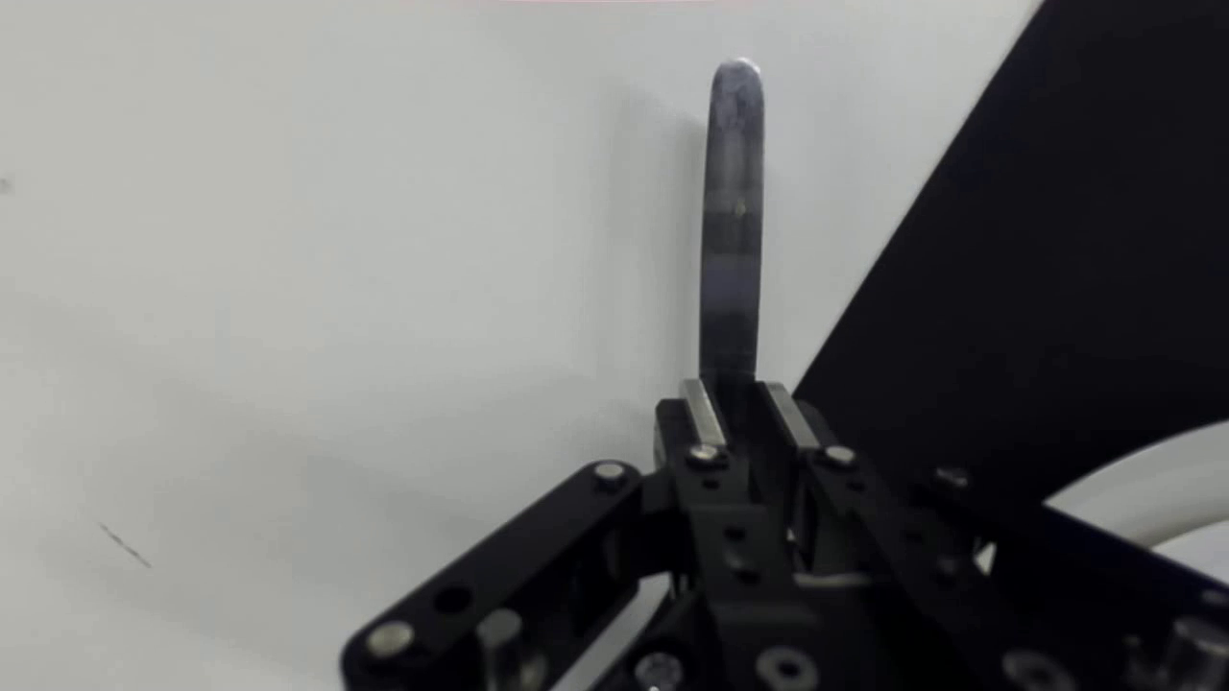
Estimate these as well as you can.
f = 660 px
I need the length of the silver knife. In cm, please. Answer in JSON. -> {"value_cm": 8}
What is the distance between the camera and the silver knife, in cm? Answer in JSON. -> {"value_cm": 16}
